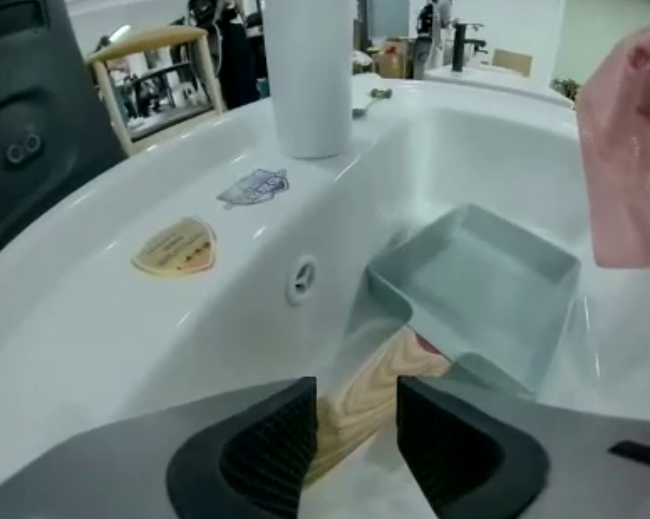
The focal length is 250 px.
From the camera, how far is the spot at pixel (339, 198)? 15.3 cm.
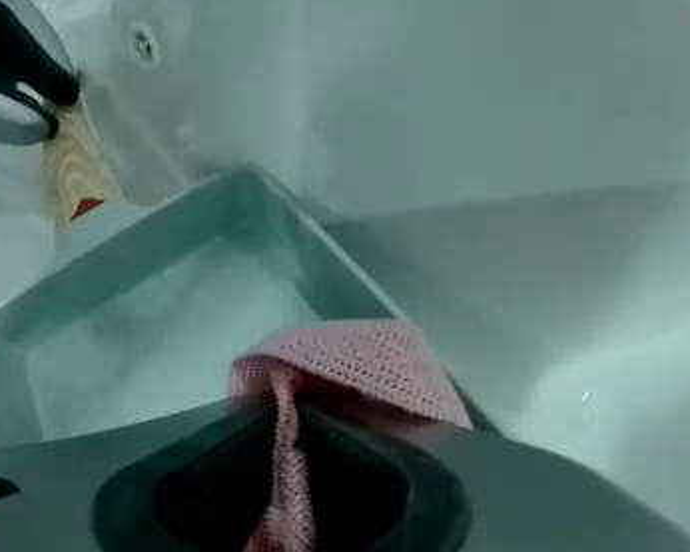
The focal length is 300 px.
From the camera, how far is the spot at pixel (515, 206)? 8.6 cm.
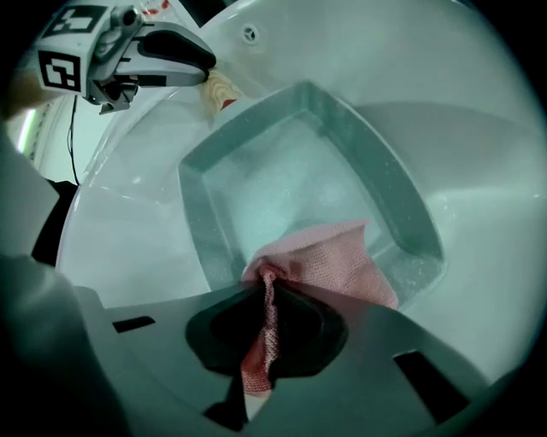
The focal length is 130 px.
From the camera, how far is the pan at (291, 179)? 11.6 cm.
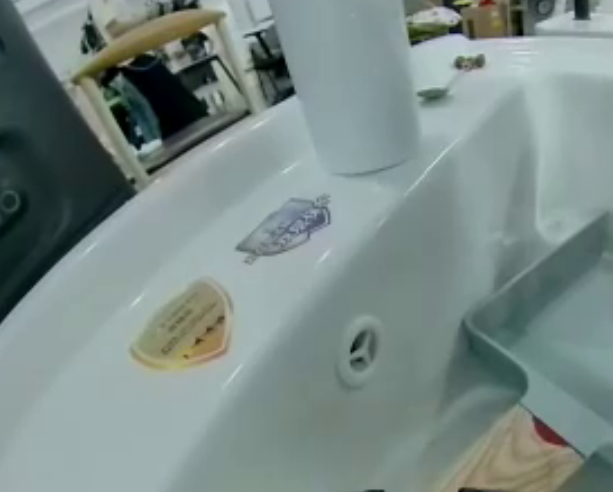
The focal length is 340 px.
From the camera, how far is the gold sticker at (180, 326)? 12.3 cm.
